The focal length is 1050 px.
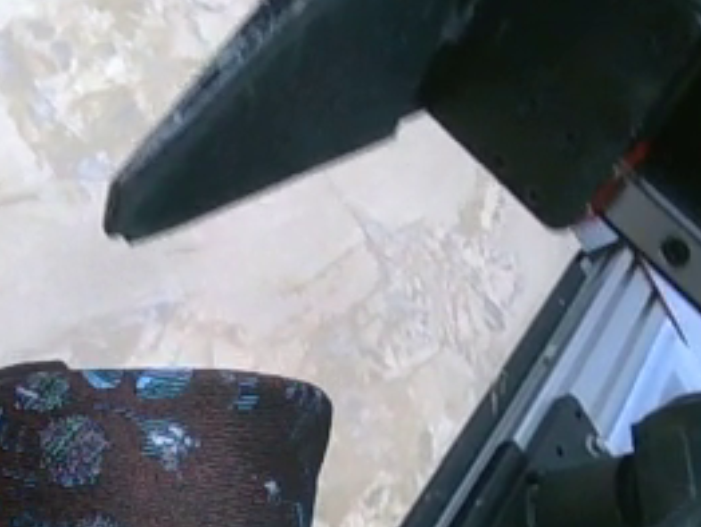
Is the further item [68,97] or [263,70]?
[68,97]

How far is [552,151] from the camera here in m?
0.202

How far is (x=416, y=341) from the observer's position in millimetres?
585

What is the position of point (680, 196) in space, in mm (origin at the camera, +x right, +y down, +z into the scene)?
(59, -11, 199)

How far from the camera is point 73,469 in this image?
3.70 inches

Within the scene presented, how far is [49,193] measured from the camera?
42.2 cm

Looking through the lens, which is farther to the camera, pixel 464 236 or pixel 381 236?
pixel 464 236

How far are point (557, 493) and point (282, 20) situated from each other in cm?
45.8

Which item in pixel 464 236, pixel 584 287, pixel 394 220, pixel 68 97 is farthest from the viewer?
pixel 584 287

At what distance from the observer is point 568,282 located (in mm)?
749

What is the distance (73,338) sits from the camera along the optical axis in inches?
15.93

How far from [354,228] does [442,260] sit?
0.079 m

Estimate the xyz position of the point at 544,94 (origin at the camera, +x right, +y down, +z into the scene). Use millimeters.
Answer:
(34, -30, 200)

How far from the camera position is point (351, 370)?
531mm

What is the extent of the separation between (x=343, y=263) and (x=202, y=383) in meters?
0.457

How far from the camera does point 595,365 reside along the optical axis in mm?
723

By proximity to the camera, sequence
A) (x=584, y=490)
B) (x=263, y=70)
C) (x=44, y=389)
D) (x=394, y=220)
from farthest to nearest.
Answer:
(x=394, y=220) > (x=584, y=490) > (x=263, y=70) > (x=44, y=389)

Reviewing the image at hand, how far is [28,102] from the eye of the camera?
0.431 meters

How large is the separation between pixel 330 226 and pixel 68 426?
18.42 inches

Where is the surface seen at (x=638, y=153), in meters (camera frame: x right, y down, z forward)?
(0.051, -0.019, 0.198)

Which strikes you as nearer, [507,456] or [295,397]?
[295,397]

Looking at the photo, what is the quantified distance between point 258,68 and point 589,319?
60.2 centimetres

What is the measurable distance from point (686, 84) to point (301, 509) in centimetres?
11.4
